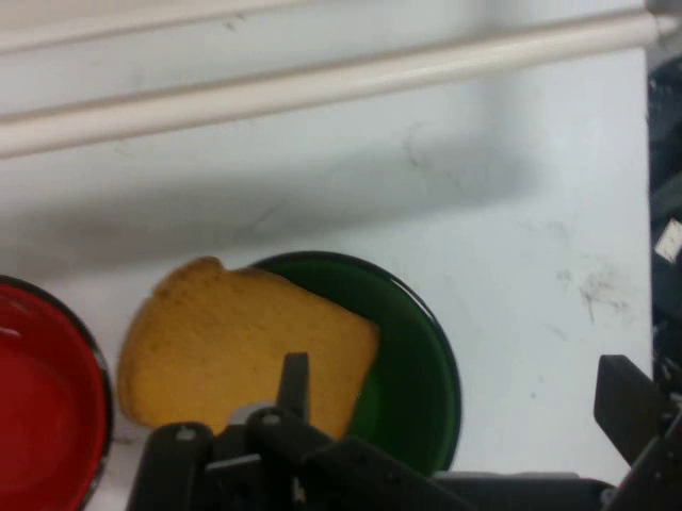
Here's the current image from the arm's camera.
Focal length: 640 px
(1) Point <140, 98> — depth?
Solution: 0.317 m
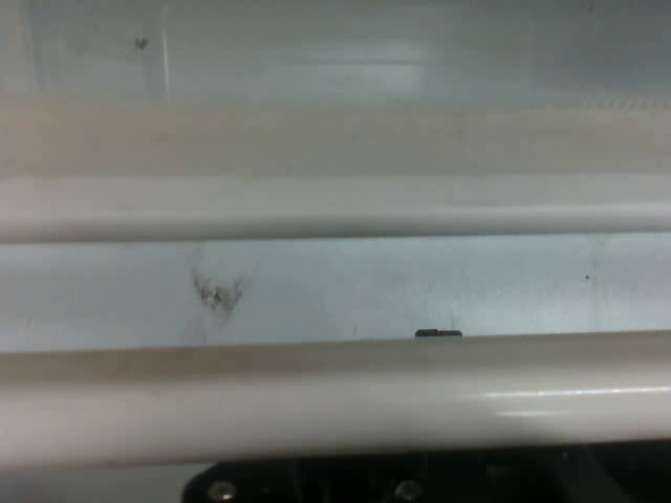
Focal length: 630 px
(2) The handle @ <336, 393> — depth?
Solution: 0.116 m
